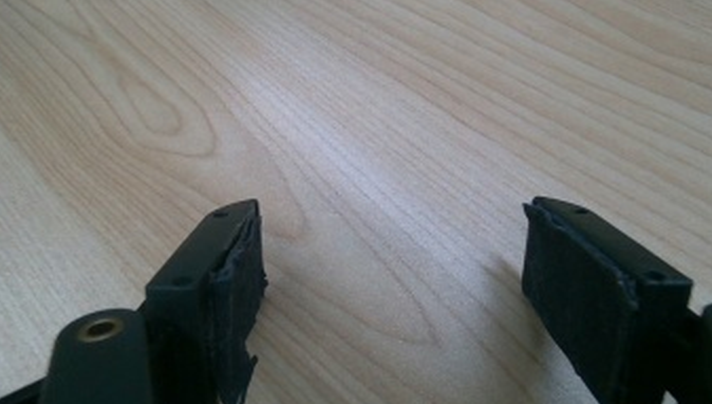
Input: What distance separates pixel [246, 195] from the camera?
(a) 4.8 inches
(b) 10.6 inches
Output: a
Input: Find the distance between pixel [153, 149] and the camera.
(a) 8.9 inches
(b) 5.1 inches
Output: b
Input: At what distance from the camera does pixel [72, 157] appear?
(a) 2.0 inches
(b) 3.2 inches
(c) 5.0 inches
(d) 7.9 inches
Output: c
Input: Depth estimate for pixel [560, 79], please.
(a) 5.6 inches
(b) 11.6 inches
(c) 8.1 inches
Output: a
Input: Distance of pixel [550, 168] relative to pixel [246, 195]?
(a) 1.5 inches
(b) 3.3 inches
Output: b
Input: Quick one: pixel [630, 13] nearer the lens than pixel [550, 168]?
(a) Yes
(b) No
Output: b
